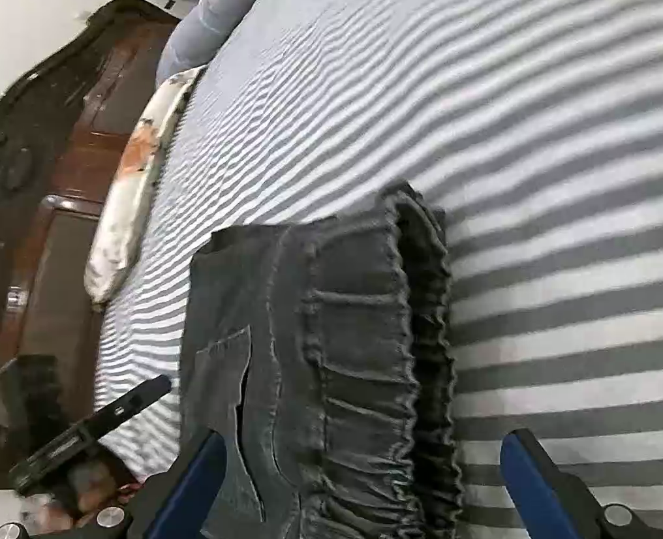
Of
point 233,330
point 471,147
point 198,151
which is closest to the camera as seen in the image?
point 471,147

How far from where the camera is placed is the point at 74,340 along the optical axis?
107.0 centimetres

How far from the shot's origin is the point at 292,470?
0.492 ft

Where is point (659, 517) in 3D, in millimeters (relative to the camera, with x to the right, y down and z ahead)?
(90, 65, 66)

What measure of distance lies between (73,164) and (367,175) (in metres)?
1.442

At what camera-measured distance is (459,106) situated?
7.04 inches

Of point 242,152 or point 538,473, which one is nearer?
point 538,473

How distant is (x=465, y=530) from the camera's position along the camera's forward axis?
115mm

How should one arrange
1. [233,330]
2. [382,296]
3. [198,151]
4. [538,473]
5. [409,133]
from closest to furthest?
1. [538,473]
2. [382,296]
3. [409,133]
4. [233,330]
5. [198,151]

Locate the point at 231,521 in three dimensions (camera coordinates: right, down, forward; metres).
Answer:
(-0.068, 0.159, 0.216)

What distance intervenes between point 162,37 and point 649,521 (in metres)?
2.112

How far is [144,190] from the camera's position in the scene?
2.849ft

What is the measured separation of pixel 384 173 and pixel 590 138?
0.112 meters

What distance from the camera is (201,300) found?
0.320 m

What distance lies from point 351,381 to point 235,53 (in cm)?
82.4

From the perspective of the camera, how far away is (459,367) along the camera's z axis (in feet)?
0.453

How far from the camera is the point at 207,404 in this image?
26.3 centimetres

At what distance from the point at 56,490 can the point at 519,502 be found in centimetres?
37.9

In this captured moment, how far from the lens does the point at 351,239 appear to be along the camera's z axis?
136 mm

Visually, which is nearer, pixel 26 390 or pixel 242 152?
pixel 26 390

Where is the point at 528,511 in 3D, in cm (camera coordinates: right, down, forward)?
(4.6, 5.6, 7.3)

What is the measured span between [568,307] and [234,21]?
115.7cm
